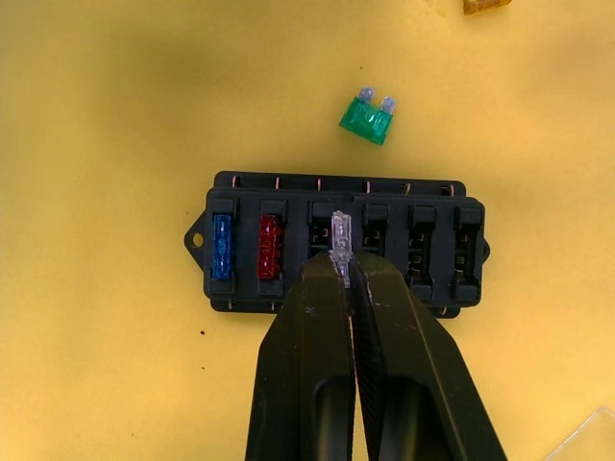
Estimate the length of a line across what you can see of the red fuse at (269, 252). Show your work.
True span ≈ 2.0 cm
Edge pixels: (268, 280), (271, 216)
Span in pixels = √((271 − 268)² + (280 − 216)²) = 64 px
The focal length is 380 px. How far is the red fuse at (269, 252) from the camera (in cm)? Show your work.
Distance = focal length × true span / span in pixels = 380 × 2.0 / 64 = 11.9 cm
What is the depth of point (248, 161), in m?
0.144
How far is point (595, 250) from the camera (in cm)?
15.4
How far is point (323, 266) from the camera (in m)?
0.088
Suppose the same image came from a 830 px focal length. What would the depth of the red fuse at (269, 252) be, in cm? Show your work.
Distance = focal length × true span / span in pixels = 830 × 2.0 / 64 = 25.9 cm
